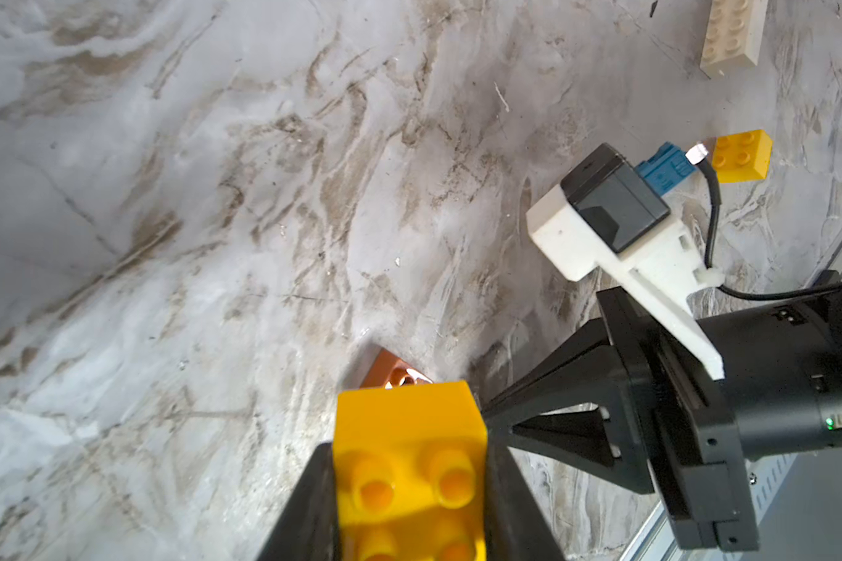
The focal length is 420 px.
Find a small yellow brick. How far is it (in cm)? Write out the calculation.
Position in the image: (742, 150)
Edge pixels: (739, 134), (745, 180)
Span in pixels = sqrt((745 - 739)**2 + (180 - 134)**2) = 46 px
Actual span ~ 3.5 cm
Distance from the camera = focal length * actual span / span in pixels = 420 * 3.5 / 46 = 32.0 cm
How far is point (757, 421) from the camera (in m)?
0.164
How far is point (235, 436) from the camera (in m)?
0.179
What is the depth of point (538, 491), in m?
0.261
